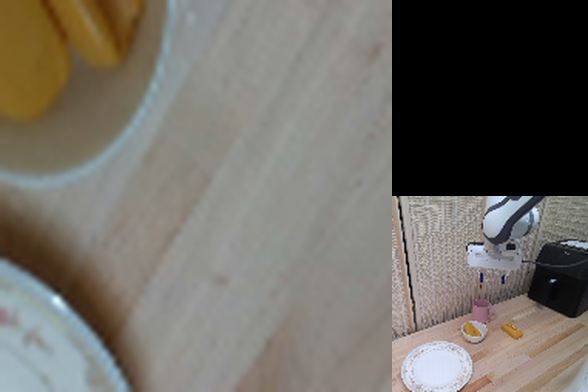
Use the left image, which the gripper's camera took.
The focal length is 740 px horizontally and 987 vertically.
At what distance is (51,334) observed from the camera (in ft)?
1.218

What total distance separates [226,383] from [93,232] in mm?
99

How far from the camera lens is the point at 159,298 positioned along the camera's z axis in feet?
1.280

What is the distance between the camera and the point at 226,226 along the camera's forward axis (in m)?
0.377

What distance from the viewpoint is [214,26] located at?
0.339m

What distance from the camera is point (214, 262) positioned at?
1.261ft

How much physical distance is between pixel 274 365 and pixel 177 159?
10.6 cm

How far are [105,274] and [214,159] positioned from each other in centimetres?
7.3

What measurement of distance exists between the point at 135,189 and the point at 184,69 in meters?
0.053

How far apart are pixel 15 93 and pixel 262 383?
0.614 feet

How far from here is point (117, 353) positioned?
39.9 cm

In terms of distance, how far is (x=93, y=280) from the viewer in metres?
0.382

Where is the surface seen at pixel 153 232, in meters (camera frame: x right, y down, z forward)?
(-0.021, 0.014, 0.375)

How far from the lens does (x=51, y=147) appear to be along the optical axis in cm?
31.4

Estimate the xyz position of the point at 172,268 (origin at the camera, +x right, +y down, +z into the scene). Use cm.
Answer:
(-1.2, 2.8, 38.4)

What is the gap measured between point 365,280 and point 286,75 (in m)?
0.096

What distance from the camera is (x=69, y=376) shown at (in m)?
0.385

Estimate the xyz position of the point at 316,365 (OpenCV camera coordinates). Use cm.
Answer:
(6.4, 6.7, 40.9)
